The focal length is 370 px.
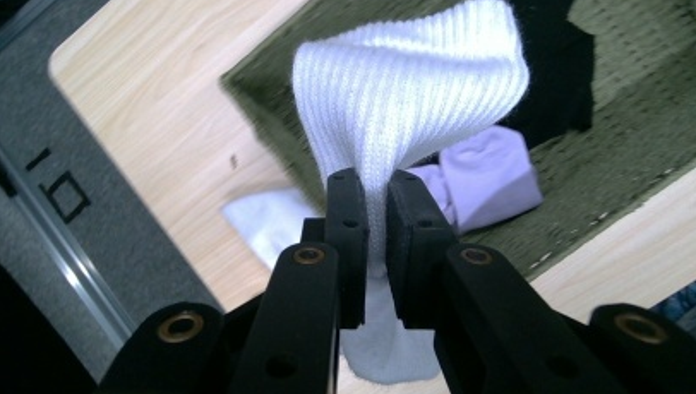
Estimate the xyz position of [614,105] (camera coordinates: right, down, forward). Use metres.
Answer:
(0.262, -0.090, 0.365)

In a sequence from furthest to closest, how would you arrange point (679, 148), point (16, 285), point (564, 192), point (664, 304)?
point (16, 285), point (664, 304), point (564, 192), point (679, 148)

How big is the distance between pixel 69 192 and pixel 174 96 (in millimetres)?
942

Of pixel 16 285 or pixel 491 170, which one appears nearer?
pixel 491 170

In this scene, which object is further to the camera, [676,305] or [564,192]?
[676,305]

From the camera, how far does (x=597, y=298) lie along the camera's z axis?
39.3 centimetres

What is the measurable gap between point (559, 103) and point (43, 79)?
1333mm

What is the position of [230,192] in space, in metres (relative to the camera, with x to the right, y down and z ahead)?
(-0.130, -0.005, 0.410)

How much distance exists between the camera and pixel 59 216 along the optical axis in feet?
3.607

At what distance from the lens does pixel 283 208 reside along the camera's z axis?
0.399 metres

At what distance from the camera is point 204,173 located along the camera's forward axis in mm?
411

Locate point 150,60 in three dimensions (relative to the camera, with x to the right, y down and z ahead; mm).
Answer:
(-220, -151, 408)

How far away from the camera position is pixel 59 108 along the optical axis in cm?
107.3

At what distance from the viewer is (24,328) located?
1.026 m

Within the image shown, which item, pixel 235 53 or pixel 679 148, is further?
pixel 235 53

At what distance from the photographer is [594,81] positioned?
365 mm

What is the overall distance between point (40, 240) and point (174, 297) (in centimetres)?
44.5

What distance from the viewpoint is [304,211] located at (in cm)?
39.6

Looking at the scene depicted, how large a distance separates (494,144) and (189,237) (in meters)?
0.338

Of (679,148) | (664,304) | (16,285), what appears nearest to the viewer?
(679,148)

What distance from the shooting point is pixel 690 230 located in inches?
15.07

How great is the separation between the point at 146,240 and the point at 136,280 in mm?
126

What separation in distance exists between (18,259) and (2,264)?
0.158ft
